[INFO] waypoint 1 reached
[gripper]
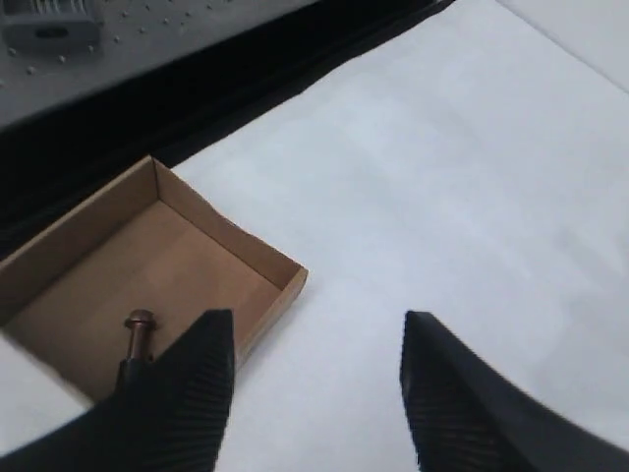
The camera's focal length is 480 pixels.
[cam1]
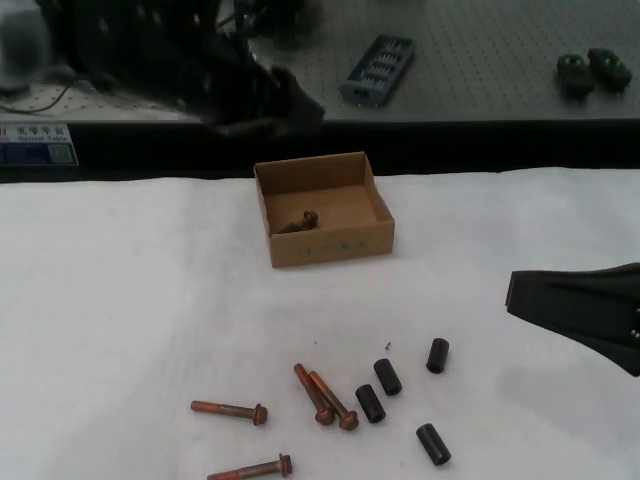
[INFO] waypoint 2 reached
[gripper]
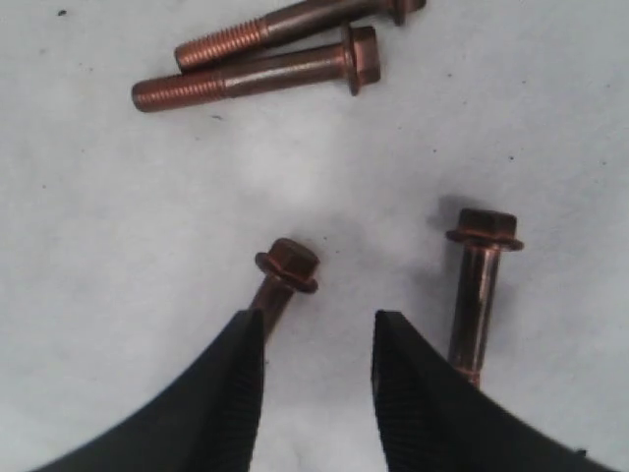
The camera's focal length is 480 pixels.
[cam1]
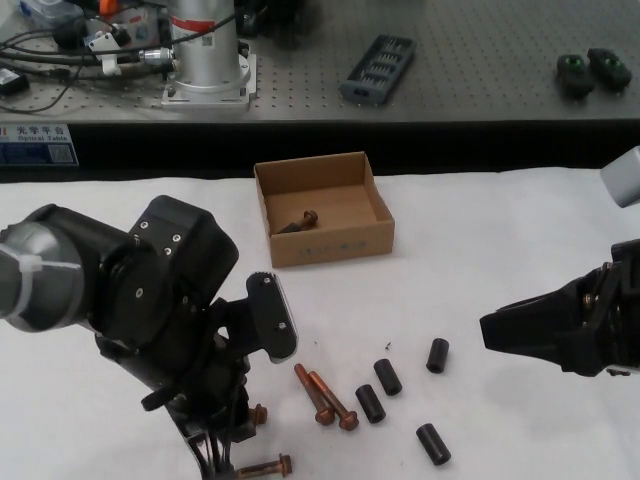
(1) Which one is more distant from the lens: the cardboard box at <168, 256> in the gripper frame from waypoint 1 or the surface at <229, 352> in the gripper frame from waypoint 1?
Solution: The cardboard box at <168, 256> in the gripper frame from waypoint 1.
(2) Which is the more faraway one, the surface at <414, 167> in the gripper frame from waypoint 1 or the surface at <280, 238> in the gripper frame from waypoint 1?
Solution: The surface at <414, 167> in the gripper frame from waypoint 1.
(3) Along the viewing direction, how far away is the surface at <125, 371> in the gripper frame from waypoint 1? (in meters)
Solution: 0.324m.
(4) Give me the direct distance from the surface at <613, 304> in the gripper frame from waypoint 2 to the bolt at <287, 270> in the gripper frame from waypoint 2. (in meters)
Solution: 0.096m.
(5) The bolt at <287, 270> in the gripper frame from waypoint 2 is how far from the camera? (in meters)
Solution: 0.139m.
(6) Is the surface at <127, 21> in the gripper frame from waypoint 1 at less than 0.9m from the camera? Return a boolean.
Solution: True
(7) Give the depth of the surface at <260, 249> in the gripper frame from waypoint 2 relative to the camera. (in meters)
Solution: 0.150m.
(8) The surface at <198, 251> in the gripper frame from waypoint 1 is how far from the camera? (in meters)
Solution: 0.390m.
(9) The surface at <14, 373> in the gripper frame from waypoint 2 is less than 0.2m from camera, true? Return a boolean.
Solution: True
